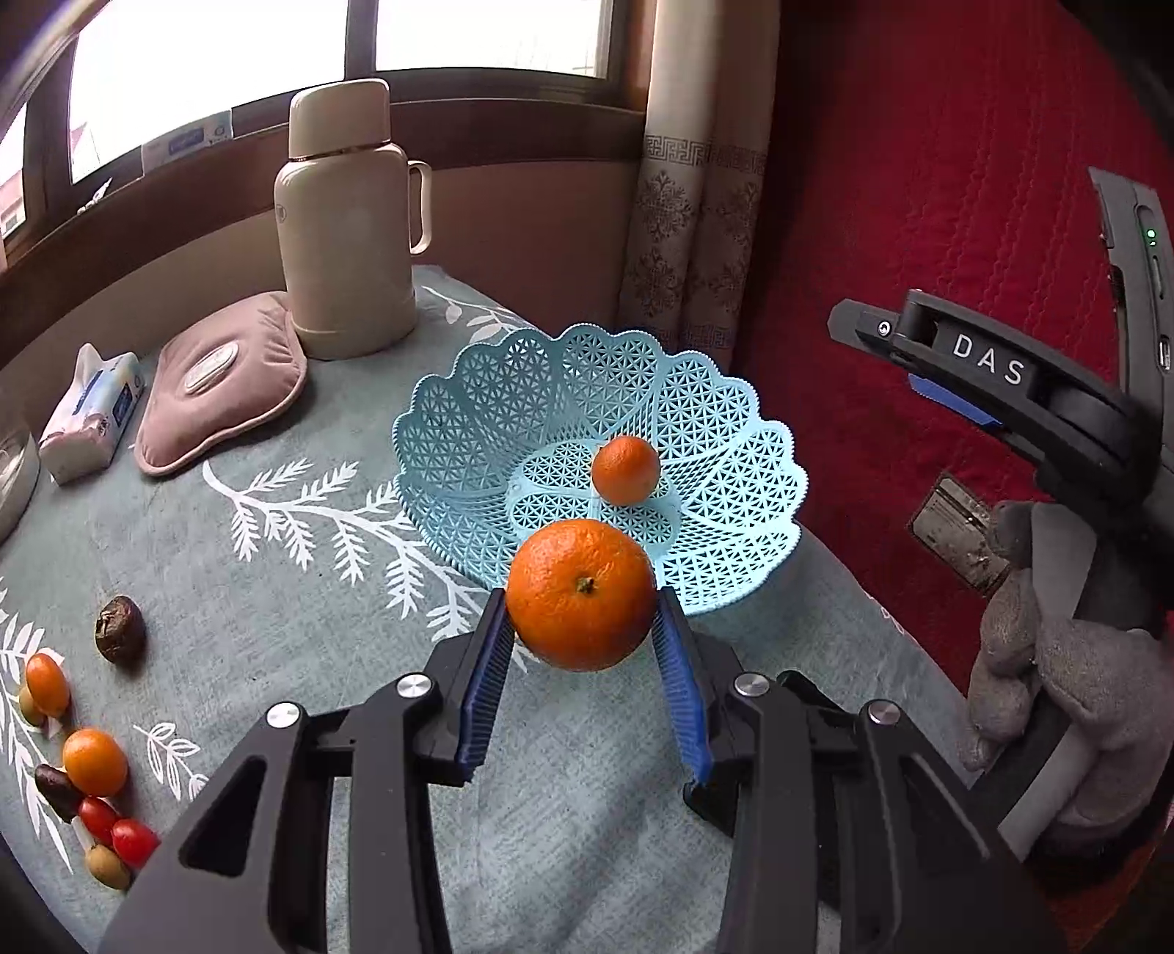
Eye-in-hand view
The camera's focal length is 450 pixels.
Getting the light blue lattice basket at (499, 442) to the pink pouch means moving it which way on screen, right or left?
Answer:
Left
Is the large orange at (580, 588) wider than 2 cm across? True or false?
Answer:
True
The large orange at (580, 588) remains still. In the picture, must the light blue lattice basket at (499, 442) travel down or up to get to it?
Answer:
Down
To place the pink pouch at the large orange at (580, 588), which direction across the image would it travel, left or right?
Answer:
Right
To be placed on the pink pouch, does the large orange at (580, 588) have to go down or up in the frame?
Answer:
Up
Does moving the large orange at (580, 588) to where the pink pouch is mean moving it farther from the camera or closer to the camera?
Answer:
Farther
